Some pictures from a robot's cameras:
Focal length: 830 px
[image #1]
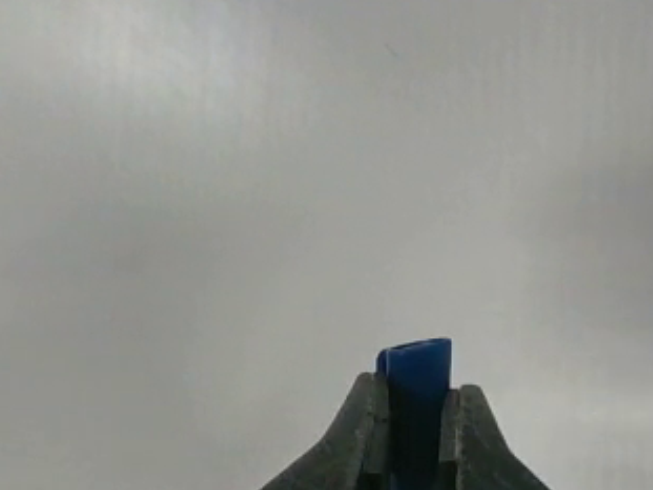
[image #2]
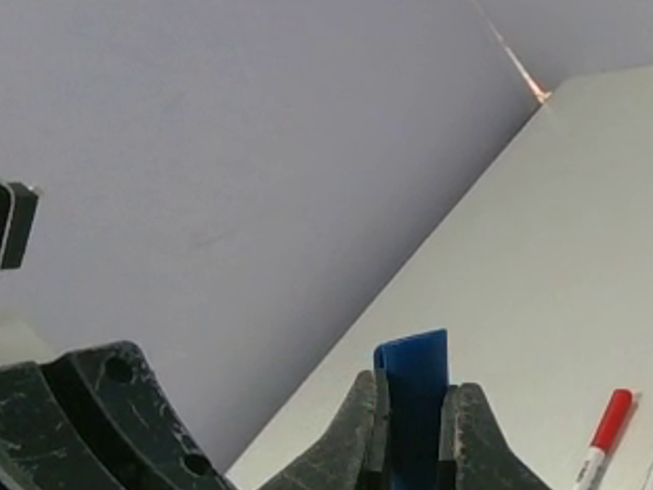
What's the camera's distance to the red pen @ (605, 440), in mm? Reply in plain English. It's roughly 453 millimeters from the lens.
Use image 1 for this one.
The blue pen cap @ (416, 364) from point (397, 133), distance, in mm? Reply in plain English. Approximately 104 millimeters.
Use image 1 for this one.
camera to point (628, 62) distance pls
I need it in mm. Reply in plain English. About 215 millimeters from the camera.
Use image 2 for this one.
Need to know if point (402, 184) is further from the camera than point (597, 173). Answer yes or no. Yes
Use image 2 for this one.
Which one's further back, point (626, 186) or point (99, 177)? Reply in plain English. That would be point (99, 177).
